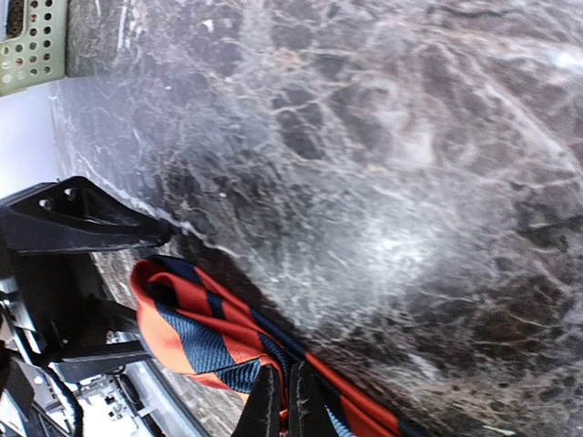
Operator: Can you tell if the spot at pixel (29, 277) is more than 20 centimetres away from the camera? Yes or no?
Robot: no
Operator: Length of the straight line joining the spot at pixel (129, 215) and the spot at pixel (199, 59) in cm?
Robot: 8.7 centimetres
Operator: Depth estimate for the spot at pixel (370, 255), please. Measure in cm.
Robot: 6.9 centimetres
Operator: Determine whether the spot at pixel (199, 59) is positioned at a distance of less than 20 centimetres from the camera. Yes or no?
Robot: yes
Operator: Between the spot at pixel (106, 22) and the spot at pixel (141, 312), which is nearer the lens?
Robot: the spot at pixel (141, 312)
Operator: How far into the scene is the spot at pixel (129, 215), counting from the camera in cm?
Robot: 14.3 centimetres
